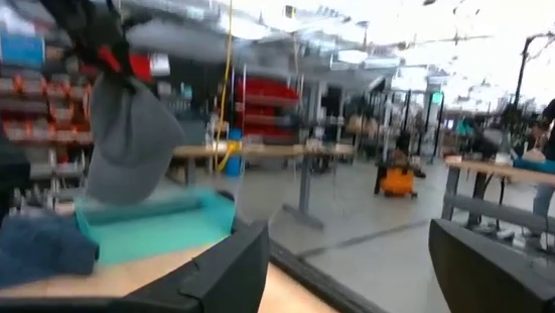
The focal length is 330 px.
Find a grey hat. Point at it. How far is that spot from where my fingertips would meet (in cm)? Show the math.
Where the fingertips would meet: at (347, 232), depth ≈ 10.9 cm
Grey hat: at (136, 129), depth ≈ 53.6 cm
Ahead = object depth − fingertip depth = 53.6 − 10.9 = 42.7 cm
Right of the fingertips ≈ -30.8 cm
Down from the fingertips ≈ -9.6 cm
Straight-line distance = √(ahead² + right² + down²) = √(42.7² + (-30.8)² + (-9.6)²) = 53.5 cm
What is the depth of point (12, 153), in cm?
55.9
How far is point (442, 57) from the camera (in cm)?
510.8
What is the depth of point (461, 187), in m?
2.762
